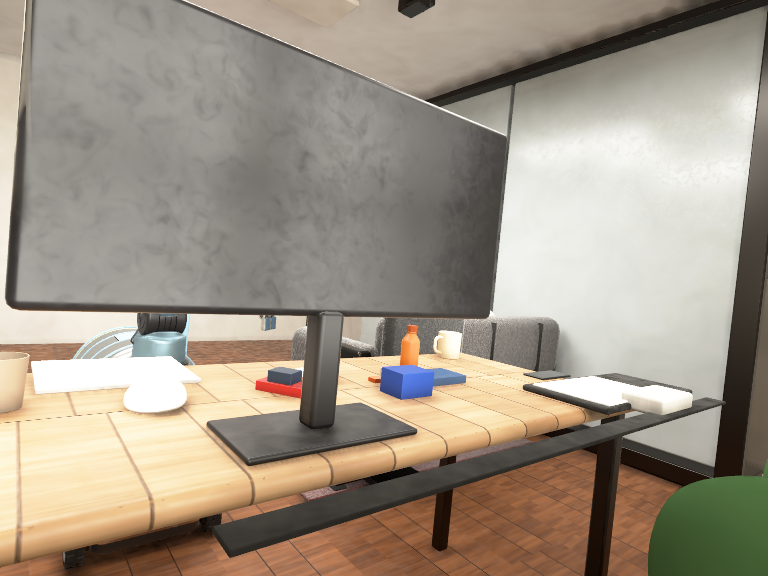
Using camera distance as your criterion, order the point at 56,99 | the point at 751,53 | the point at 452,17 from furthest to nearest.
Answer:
1. the point at 452,17
2. the point at 751,53
3. the point at 56,99

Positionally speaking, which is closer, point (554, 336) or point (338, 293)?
point (338, 293)

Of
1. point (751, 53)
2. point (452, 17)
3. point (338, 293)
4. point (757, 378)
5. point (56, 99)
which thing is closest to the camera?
point (56, 99)

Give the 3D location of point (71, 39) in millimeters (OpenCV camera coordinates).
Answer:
(-362, -288, 540)

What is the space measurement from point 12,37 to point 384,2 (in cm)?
343.9

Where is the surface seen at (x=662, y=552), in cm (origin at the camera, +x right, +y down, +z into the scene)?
(31.6, 30.0, 52.9)

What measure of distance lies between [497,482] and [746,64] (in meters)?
2.632

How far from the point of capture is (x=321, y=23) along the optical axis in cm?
325.5

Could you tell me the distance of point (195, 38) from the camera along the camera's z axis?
0.623 metres

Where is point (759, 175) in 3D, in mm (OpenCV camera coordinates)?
(1947, -583, 2419)

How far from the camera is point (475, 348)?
8.706ft

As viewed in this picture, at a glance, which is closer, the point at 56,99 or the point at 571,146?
the point at 56,99

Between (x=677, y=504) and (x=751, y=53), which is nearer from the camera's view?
(x=677, y=504)

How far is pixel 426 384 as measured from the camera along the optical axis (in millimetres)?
1107

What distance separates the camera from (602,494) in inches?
51.70

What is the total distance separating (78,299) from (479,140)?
2.555 feet

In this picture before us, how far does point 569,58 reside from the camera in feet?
10.847

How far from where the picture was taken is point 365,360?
1498 mm

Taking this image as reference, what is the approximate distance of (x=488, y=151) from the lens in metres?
1.003

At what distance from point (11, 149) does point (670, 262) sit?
572.6 centimetres

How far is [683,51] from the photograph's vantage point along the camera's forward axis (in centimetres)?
278.6

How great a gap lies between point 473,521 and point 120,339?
1672 mm

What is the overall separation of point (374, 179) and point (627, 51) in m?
3.058
